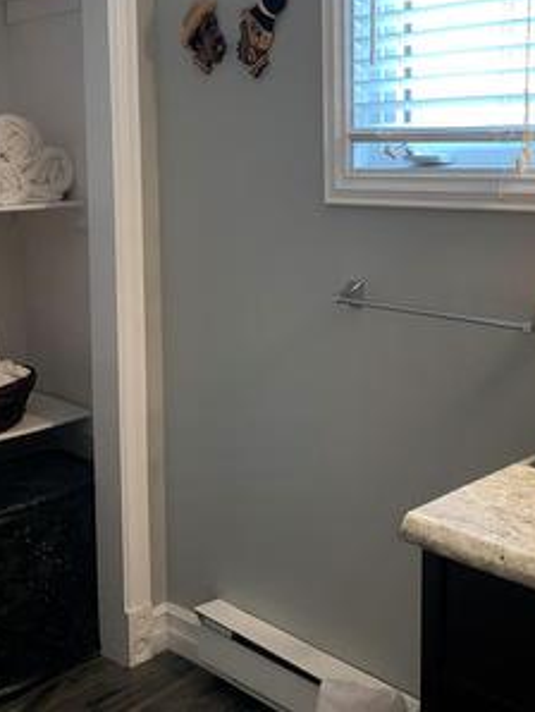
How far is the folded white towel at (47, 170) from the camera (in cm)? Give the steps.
Endpoints: (50, 145), (50, 203)
Physical size ≈ 16.1 cm
Apparent size = 203 - 145 = 58 px
Focal length ≈ 920 px
Depth = focal length * physical size / apparent size = 920 * 16.1 / 58 = 255.4 cm
